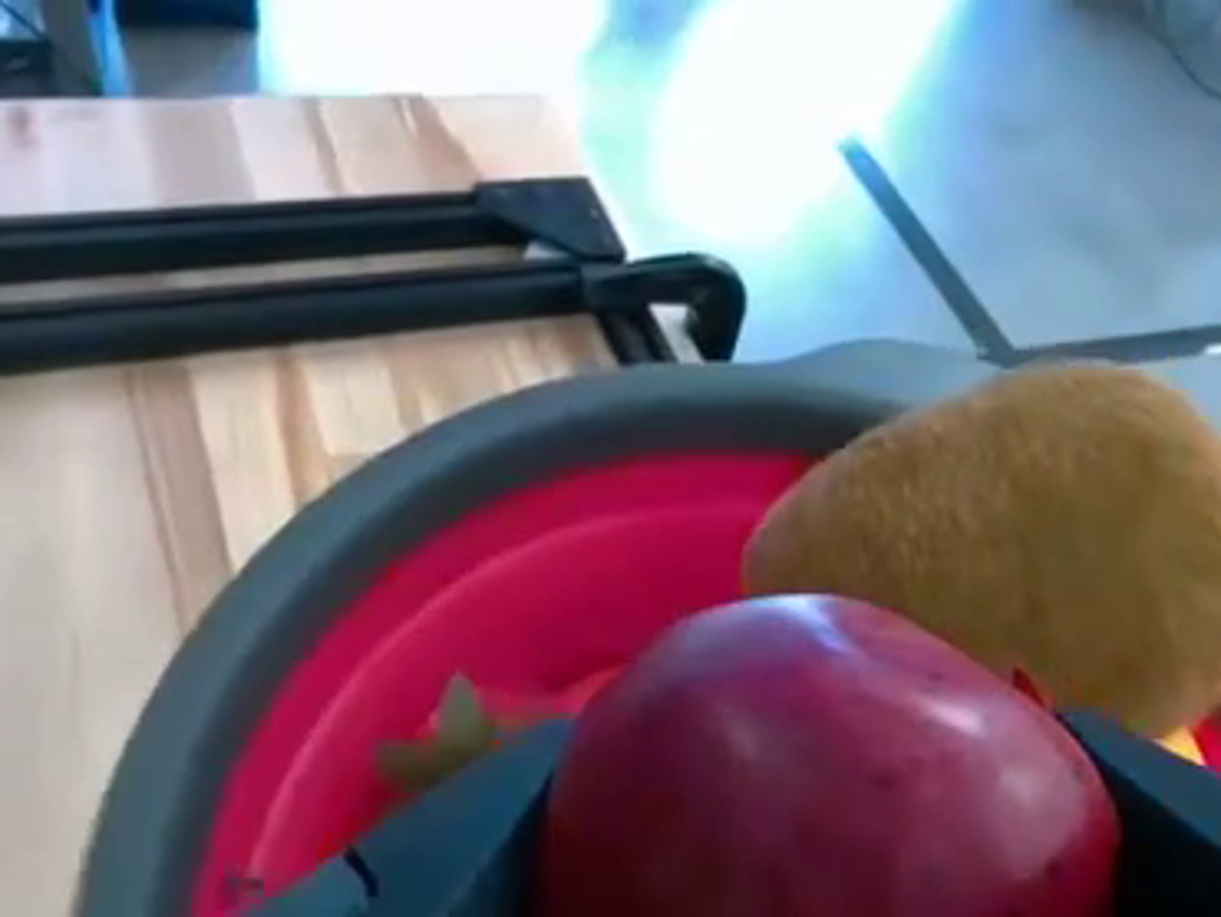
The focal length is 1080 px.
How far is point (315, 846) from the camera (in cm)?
16.4
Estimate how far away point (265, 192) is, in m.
0.522
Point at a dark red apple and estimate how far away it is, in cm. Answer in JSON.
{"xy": [829, 836], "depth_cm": 7.2}
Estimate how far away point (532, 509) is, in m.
0.197
